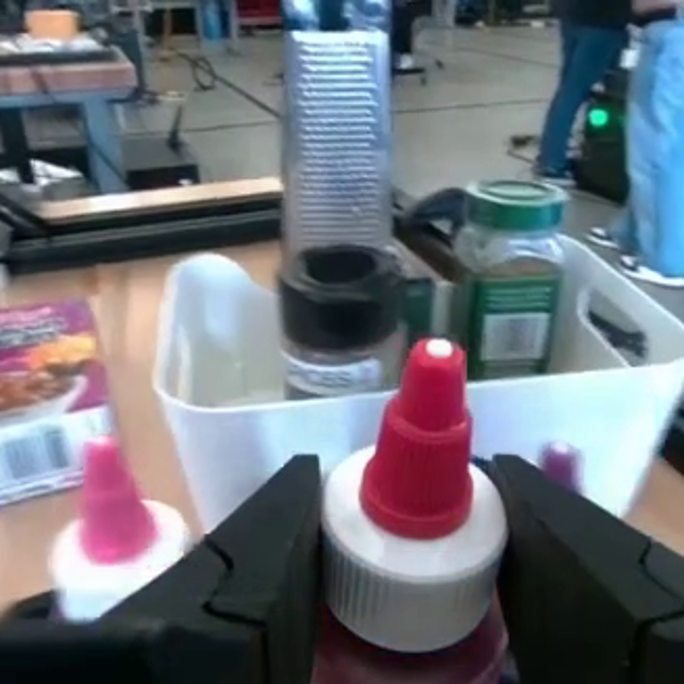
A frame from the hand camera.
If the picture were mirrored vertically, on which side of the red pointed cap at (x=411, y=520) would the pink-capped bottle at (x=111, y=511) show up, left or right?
Left
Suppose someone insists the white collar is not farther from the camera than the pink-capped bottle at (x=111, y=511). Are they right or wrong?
Right
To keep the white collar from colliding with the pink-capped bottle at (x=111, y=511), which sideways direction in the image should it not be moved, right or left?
Left
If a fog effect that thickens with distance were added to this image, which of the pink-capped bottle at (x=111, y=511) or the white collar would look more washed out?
The pink-capped bottle
